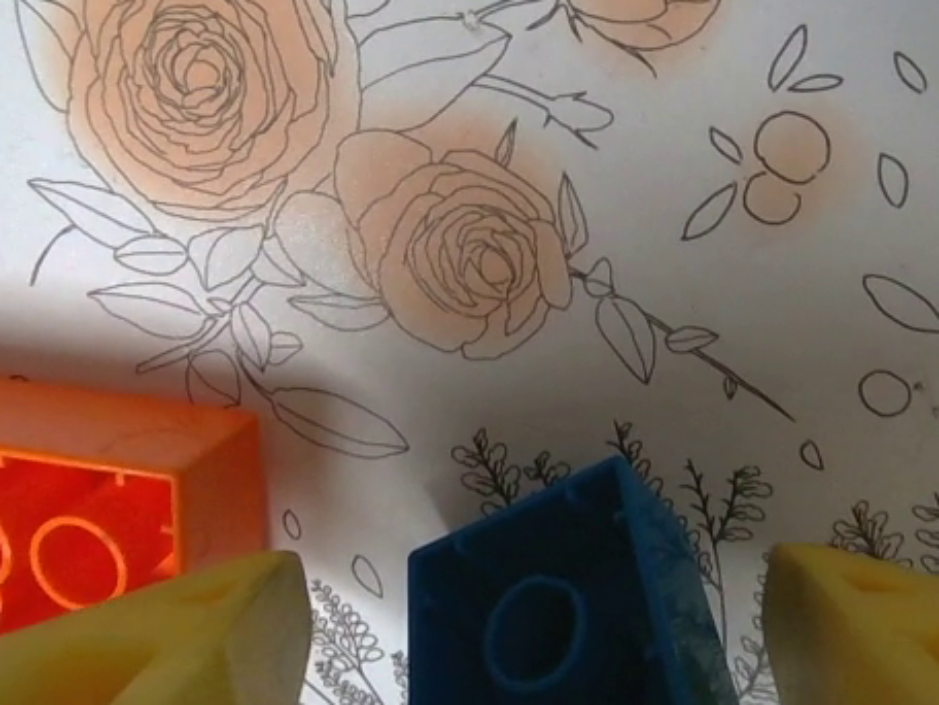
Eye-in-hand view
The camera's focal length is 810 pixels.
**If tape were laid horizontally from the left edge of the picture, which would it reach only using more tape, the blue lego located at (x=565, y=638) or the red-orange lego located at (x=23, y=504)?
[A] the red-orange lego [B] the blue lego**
[B]

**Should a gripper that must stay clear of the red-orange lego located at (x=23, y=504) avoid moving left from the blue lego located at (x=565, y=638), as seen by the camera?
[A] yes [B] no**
[A]

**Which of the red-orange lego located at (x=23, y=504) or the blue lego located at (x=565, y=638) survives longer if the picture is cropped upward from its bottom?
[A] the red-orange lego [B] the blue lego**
[A]

